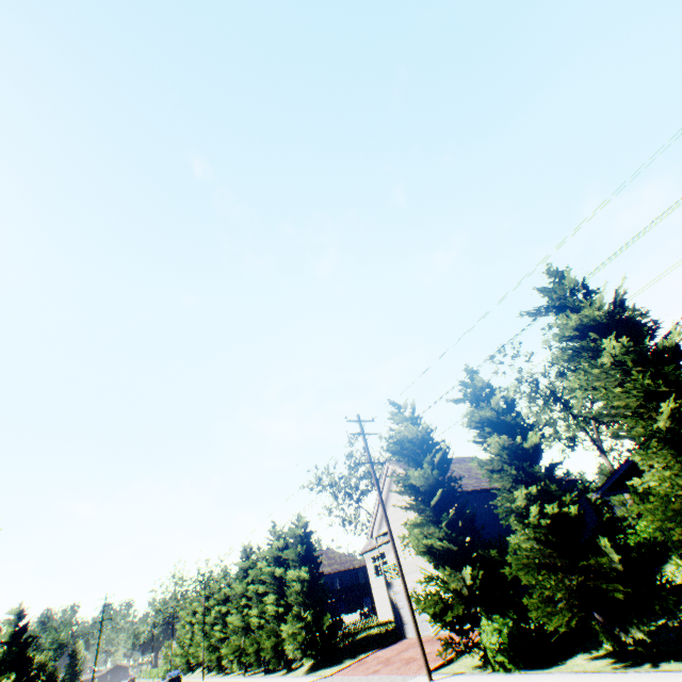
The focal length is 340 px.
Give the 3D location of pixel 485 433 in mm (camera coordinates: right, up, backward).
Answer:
(6295, -4019, -14867)

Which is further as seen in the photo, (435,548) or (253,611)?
(253,611)

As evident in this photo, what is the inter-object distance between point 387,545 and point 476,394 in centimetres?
2648

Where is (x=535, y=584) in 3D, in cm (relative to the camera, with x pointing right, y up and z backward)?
(706, -884, -1238)

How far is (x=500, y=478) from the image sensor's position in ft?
44.4

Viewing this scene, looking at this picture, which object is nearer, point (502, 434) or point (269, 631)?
point (502, 434)

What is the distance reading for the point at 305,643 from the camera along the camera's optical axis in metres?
25.5

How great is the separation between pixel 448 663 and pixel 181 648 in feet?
230

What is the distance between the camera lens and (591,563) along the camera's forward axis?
36.0 ft

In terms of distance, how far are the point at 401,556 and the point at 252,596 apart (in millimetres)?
23745

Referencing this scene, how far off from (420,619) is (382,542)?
462 inches

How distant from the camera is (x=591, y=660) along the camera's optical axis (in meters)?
11.2

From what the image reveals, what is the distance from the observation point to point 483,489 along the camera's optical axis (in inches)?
932

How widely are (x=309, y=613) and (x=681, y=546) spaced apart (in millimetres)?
25699

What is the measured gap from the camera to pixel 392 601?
2606 centimetres

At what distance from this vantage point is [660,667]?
9.23 metres

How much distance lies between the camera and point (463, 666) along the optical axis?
15.0 m

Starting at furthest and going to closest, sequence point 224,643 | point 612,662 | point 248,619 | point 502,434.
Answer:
1. point 224,643
2. point 248,619
3. point 502,434
4. point 612,662

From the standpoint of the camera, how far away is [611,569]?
35.7 feet

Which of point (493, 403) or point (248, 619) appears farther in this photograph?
point (248, 619)

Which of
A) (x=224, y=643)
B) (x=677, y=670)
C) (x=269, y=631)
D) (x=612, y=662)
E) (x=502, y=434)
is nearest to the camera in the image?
(x=677, y=670)

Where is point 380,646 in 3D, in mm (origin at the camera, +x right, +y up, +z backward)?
(2862, -21865, -24422)

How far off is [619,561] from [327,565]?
200 feet
